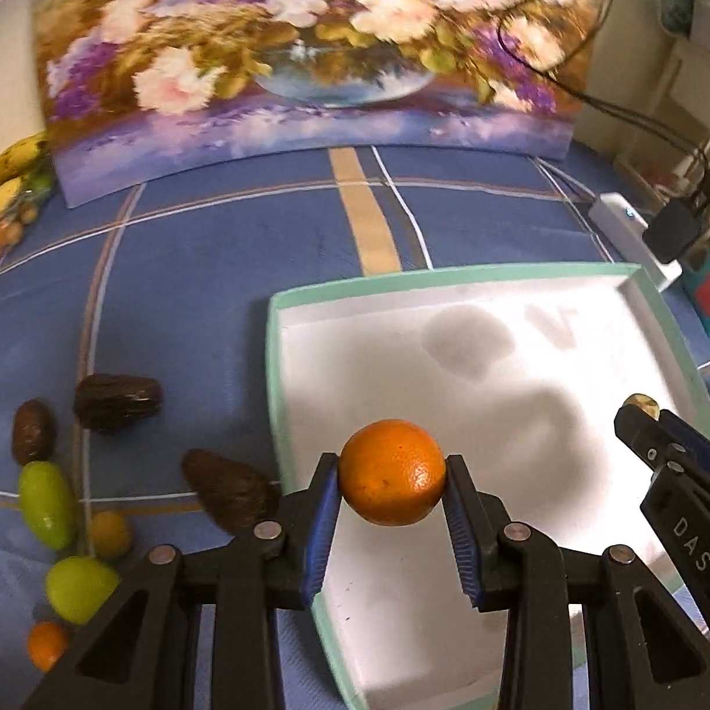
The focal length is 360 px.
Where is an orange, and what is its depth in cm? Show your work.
Pixel: (392, 467)
Opposite edges: (338, 472), (445, 472)
Apparent size = 445 − 338 = 107 px
Physical size ≈ 3.2 cm
Distance from the camera = focal length × physical size / apparent size = 360 × 3.2 / 107 = 10.8 cm
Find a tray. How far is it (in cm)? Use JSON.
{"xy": [515, 364], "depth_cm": 21.0}
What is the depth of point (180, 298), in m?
0.201
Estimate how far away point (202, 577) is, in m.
0.060
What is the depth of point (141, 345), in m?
0.185
